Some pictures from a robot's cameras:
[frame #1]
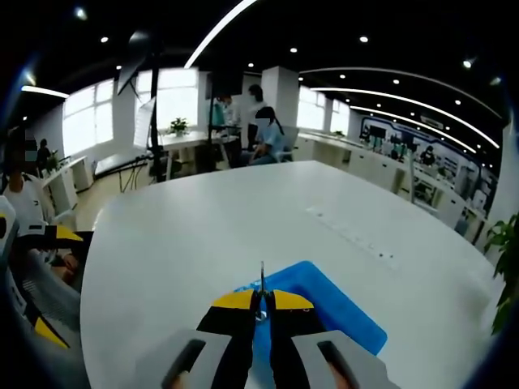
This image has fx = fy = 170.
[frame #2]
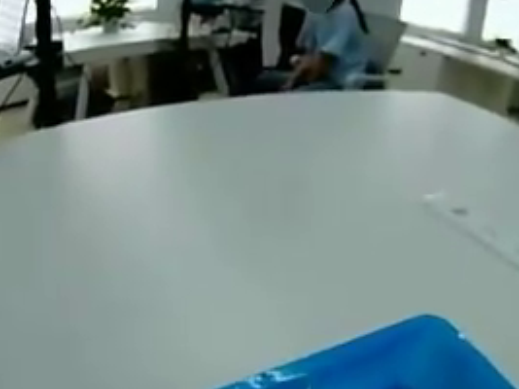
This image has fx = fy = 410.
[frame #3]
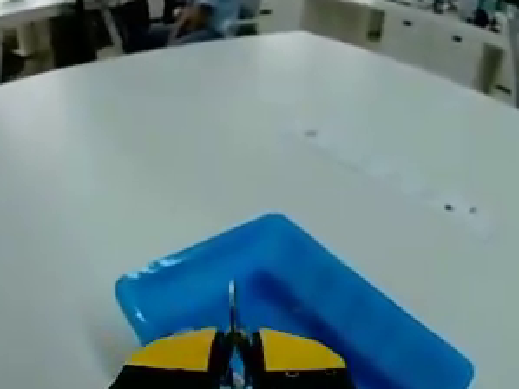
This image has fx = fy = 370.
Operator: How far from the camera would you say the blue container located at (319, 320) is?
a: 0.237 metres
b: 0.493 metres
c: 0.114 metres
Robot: a
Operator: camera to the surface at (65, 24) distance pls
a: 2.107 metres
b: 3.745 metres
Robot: a
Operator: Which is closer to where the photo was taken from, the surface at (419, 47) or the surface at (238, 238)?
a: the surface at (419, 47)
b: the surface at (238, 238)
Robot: b
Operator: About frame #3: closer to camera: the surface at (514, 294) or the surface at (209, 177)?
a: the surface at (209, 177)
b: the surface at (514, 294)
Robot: b
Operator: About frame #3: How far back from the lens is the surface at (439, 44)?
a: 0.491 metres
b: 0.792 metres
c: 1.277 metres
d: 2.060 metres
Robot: d
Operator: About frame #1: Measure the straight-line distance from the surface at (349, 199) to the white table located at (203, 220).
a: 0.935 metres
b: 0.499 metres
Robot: b
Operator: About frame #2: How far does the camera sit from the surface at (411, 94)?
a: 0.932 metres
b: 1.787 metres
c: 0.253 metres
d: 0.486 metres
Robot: a
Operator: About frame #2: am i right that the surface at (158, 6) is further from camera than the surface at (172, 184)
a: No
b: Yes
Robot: b
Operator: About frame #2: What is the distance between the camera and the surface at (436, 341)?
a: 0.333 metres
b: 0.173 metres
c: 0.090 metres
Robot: b
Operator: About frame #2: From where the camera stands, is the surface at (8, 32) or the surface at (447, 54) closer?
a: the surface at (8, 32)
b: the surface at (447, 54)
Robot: a
